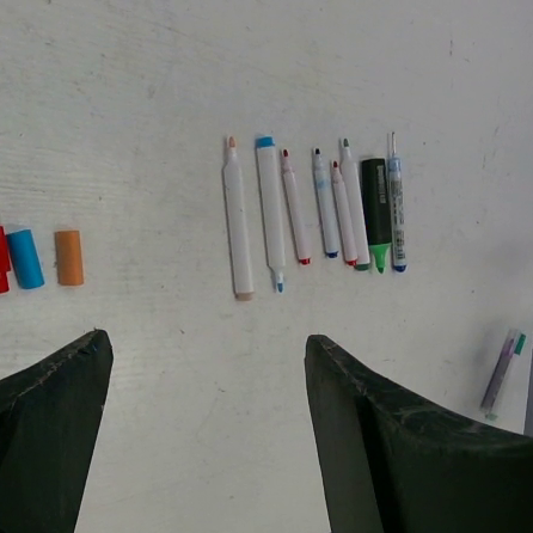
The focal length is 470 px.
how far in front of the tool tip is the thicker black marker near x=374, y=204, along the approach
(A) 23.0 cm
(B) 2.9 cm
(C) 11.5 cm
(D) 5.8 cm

(A) 23.0 cm

